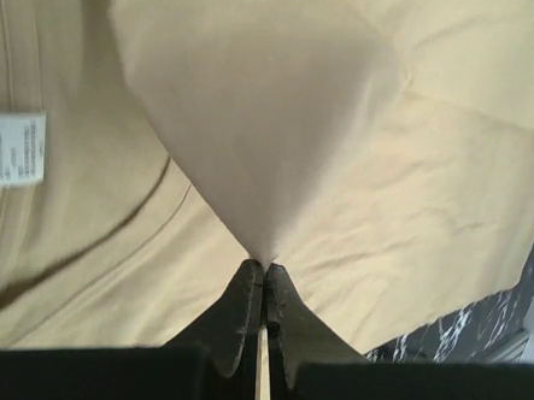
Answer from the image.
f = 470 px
> With the camera held level facing south, which way from centre lies the small white label at (0,147), east or west?
A: west
B: east
B
> Say someone nudges the tan cloth at (107,253) straight toward the middle of the picture. Would it slide left or right?
A: right
B: left
A
